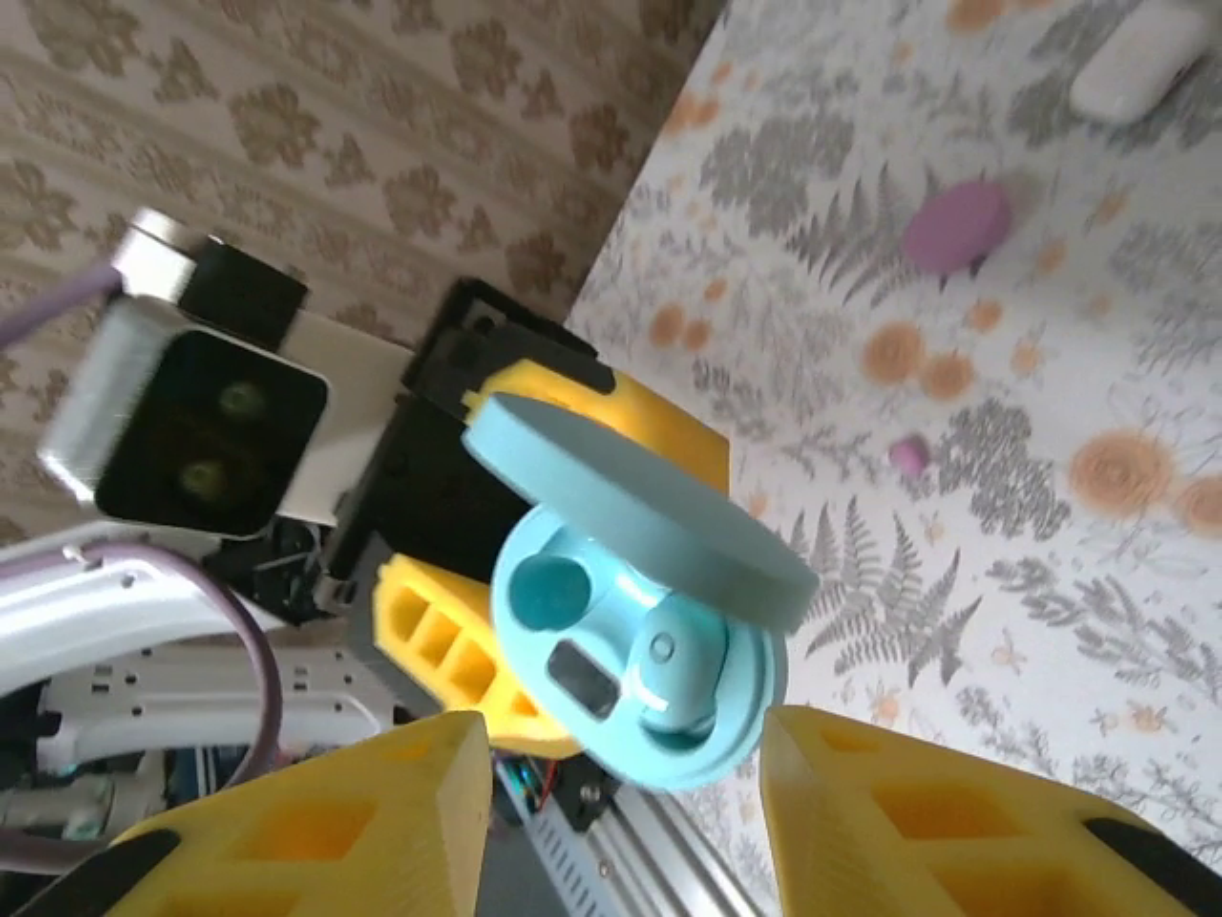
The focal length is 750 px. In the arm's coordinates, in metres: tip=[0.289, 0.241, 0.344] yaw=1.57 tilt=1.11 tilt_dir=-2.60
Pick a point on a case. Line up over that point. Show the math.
Case: at (640, 652)
Where the gripper would land: (1208, 777)
Offset right in the picture ≈ -0.014 m
Offset up in the picture ≈ 0.016 m
Picture right, in the arm's axes = (cos(yaw), sin(yaw)) = (cos(1.57), sin(1.57)) = (0.001, 1.000)
Picture up, in the arm's axes = (-sin(yaw), cos(yaw)) = (-1.000, 0.001)
Move = offset right * picture right + offset up * picture up = -0.014 * (0.001, 1.000) + 0.016 * (-1.000, 0.001) = (-0.016, -0.014) m
Target = tip + move = (0.289, 0.241) + (-0.016, -0.014) = (0.273, 0.227) m
Distance to move = sqrt((-0.016)^2 + (-0.014)^2) = 0.021 m
Lined up before the move (within 0.02 m)? 0.021 >= 0.02, so no
